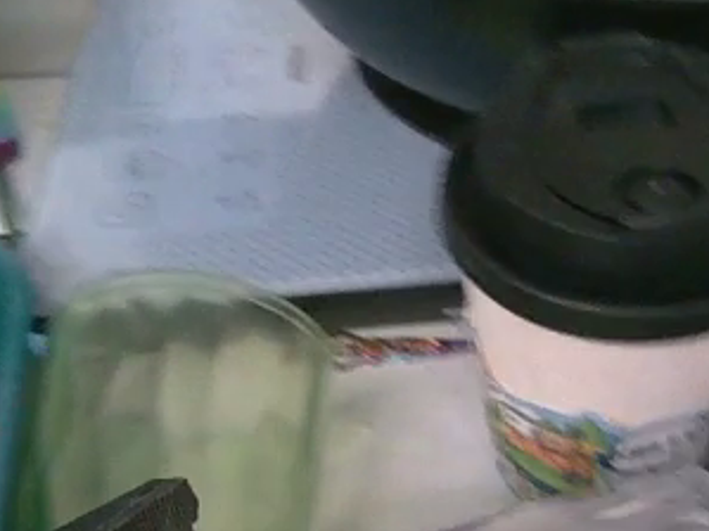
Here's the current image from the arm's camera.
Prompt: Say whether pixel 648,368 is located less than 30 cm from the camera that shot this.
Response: yes

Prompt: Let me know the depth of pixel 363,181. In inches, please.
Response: 12.9 in

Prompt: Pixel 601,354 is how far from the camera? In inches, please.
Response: 7.9 in

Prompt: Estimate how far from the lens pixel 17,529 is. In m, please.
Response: 0.219 m

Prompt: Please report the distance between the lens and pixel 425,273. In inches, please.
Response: 11.5 in

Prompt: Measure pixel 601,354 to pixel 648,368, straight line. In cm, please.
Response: 1.2 cm

